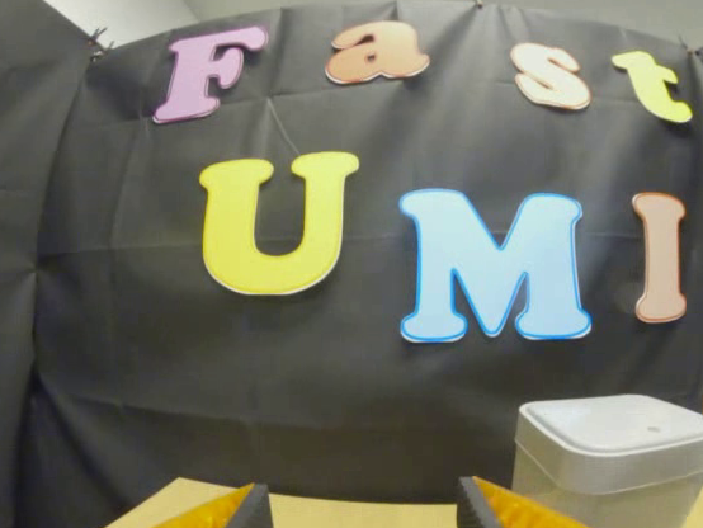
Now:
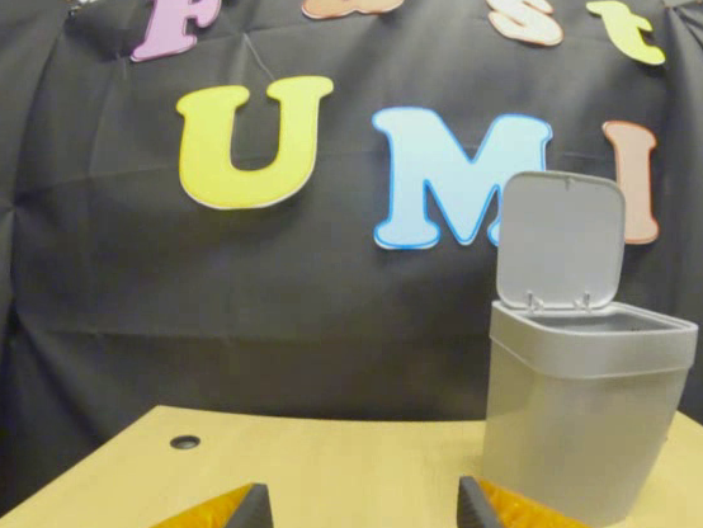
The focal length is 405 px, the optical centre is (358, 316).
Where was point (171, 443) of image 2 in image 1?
hidden
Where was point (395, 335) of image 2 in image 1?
[420, 423]
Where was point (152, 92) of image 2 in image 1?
[175, 158]
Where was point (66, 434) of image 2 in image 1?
[87, 497]
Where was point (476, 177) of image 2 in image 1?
[505, 264]
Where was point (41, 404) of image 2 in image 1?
[60, 464]
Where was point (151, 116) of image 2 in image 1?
[174, 185]
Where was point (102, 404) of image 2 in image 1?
[124, 472]
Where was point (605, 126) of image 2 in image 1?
[635, 199]
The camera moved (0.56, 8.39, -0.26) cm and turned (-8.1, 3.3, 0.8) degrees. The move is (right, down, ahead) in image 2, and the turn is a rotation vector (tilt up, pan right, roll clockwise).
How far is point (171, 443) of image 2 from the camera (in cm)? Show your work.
Same point in image 1: hidden, so can't triangulate
Depth: about 69.6 cm
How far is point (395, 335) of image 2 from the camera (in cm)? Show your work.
Same point in image 1: (420, 423)
Lens distortion: too large to triangulate
Depth: about 80.3 cm
